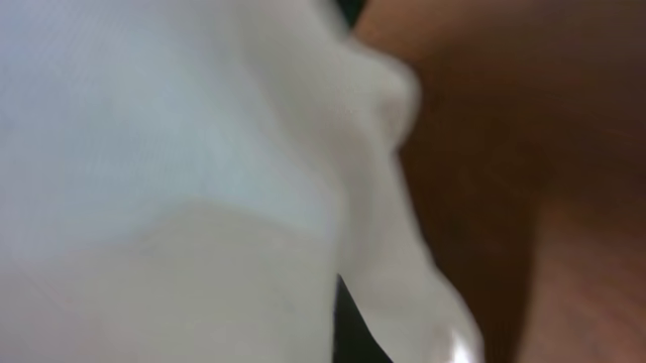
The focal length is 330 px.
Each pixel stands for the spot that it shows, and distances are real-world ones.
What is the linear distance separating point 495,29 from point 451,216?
150mm

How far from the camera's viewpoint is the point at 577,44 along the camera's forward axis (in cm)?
22.2

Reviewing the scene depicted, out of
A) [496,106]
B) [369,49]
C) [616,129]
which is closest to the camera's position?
[616,129]

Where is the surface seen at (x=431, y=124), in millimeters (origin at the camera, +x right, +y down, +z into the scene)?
(86, -43, 253)

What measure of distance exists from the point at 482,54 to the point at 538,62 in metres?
0.038

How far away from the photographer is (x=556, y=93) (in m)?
0.220

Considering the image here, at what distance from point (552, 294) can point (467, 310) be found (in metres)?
0.049

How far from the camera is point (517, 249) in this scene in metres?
0.207

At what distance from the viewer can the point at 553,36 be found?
0.230 metres

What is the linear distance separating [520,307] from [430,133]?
5.15 inches

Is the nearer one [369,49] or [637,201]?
[637,201]

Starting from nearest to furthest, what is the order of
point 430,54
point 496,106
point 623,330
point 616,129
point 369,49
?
point 623,330 < point 616,129 < point 496,106 < point 430,54 < point 369,49

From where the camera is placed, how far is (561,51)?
0.226 m

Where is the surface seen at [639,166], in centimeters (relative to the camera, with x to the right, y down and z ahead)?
(18.8, -0.8, 19.1)

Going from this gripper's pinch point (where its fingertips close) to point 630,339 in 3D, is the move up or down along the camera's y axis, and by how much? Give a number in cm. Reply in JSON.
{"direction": "down", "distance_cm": 5.0}

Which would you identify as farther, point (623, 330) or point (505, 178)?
point (505, 178)

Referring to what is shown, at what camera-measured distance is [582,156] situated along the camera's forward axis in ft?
0.670

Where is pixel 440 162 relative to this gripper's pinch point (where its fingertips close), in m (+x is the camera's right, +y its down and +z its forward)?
(0.090, -0.048, 0.148)

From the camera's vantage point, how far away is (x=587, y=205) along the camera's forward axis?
0.196 m

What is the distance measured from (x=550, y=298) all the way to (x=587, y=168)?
0.083 m

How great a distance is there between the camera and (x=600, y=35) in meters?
0.218

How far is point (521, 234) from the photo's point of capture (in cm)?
20.8

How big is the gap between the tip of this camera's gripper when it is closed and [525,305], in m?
0.167

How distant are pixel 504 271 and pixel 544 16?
0.187 meters

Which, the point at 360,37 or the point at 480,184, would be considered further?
the point at 360,37

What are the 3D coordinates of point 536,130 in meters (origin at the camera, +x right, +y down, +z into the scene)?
(0.146, -0.033, 0.220)
